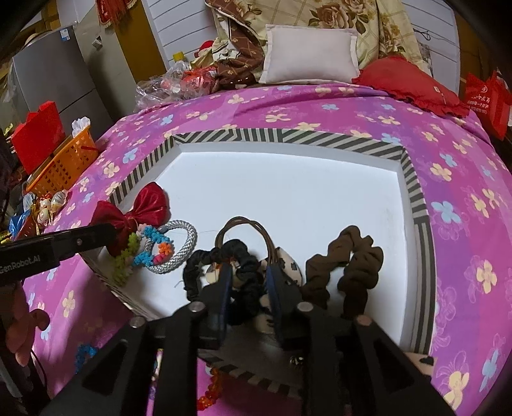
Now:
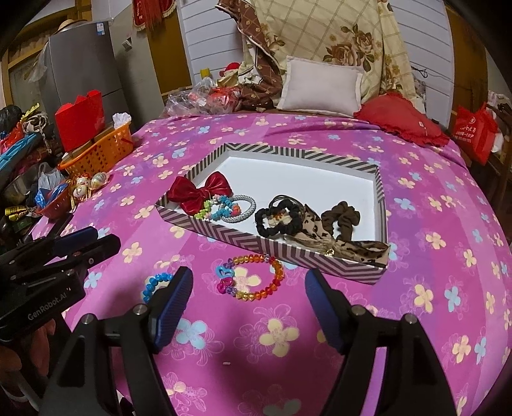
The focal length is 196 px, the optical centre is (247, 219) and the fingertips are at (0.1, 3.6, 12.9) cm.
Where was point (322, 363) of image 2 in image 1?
out of view
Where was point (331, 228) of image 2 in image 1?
[325, 295]
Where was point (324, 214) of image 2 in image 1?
[311, 263]
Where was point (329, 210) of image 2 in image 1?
[322, 255]
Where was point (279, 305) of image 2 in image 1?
out of view
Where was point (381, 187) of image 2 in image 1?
[415, 185]
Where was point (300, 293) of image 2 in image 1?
out of view
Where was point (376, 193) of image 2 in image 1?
[409, 199]
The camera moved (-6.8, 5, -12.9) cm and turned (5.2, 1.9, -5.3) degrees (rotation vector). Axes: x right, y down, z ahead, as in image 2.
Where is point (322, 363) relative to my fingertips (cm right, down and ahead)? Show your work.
Same point in image 1: out of view, so can't triangulate
Estimated depth ≈ 13.6 cm
Right of the camera ≈ 7.0 cm
Down from the camera ≈ 13.5 cm
From the fingertips = (right, down, depth) - fingertips = (7.0, 13.5, 13.6) - (0.1, 3.6, 12.9) = (6.9, 9.9, 0.7) cm
Between the fingers? no
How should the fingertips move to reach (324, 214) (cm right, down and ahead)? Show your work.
Same point in image 1: (311, 263)
Lens distortion: small
Corrected for the turn = (311, 263) rotated by (-5.2, -1.9, 5.3) degrees = (300, 287)
Disparity in y = 287 - 214 = 73 px
Pixels from centre = 287 - 219 = 68 px
Depth = (focal length * move down - pixels from centre * move ahead) / disparity = (196 * 5 - 68 * (-12.9)) / 73 = (980 - (-877.2)) / 73 = 1857.2 / 73 = 25.4 cm
Right of the camera ≈ 10.6 cm
Down from the camera ≈ -0.7 cm
From the fingertips = (right, down, depth) - fingertips = (10.6, -0.7, 25.4) - (0.1, 3.6, 12.9) = (10.5, -4.3, 12.5) cm
Between the fingers? no
